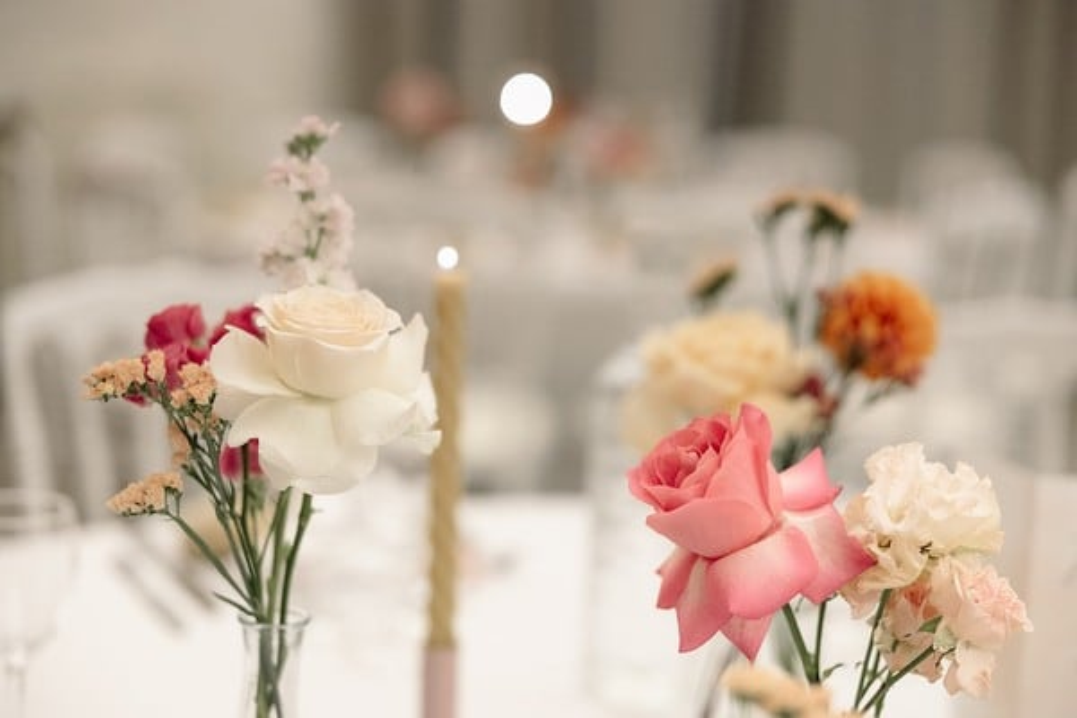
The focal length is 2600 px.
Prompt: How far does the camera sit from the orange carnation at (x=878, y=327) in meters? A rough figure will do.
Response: I'd estimate 1.31 m.

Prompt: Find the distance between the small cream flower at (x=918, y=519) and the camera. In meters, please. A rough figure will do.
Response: Approximately 1.02 m.

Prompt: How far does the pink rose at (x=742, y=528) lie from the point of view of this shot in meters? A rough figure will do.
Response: About 1.02 m.

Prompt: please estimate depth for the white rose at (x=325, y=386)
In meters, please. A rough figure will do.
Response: About 1.04 m.

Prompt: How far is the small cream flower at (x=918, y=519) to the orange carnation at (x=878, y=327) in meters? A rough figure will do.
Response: They're about 0.30 m apart.

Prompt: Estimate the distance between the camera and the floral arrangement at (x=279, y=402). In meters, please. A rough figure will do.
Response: Estimated at 1.04 m.

